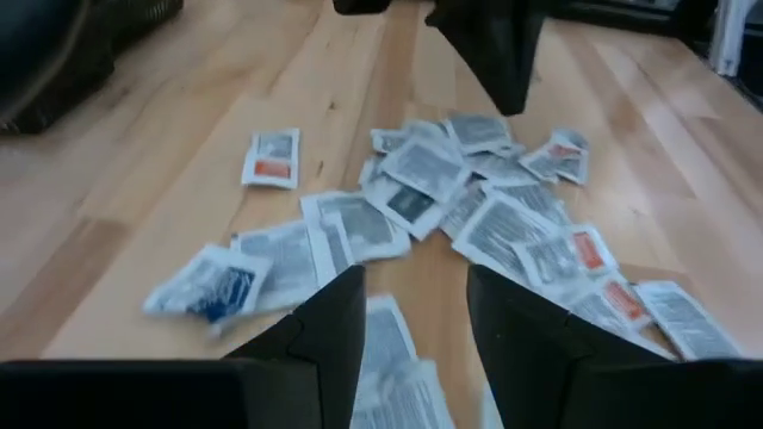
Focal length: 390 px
**Question:** Relative to where the hand is now, is the white packet at [271, 162] left or right?
**Answer:** left

**Question:** Is the black slotted basket at [123, 19] positioned to the left or right of the gripper in this frame?
**Answer:** left

**Question:** From the wrist camera's point of view, how high or low is the black slotted basket at [123, 19] relative to the gripper's aim? No need to be exact.
**Answer:** up: 10cm

**Question:** Tell me the along-axis distance from the gripper's tips to the black slotted basket at [123, 19]. No need to be exact.
**Answer:** ~25cm

